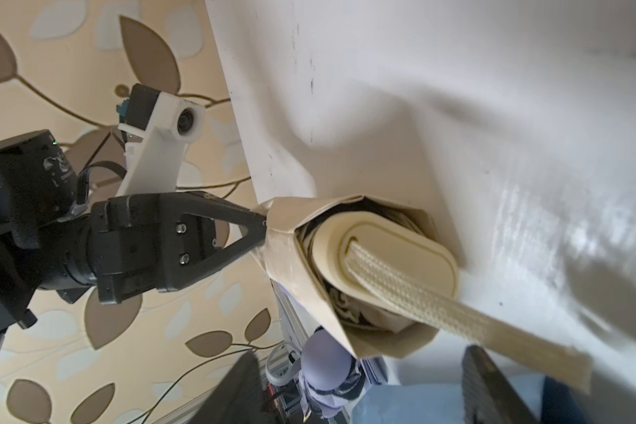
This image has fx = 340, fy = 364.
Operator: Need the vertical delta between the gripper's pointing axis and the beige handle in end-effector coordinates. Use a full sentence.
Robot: In the wrist camera image, the vertical offset of the beige handle from the gripper's pointing line is 0.6 inches up.
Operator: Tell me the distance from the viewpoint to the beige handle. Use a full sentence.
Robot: The depth at the beige handle is 4.2 inches.
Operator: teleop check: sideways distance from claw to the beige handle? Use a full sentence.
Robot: Measured sideways from the fingers, the position of the beige handle is 0.2 inches right.
